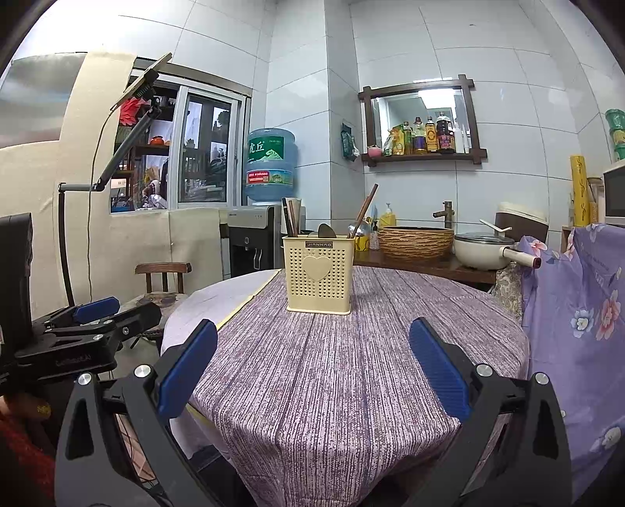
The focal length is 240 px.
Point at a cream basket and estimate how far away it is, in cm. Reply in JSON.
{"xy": [320, 265], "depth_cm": 46.1}
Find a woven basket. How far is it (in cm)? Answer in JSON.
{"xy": [409, 243], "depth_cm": 94.7}
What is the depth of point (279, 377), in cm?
26.9
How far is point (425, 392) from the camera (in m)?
0.221
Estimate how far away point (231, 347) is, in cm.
33.6
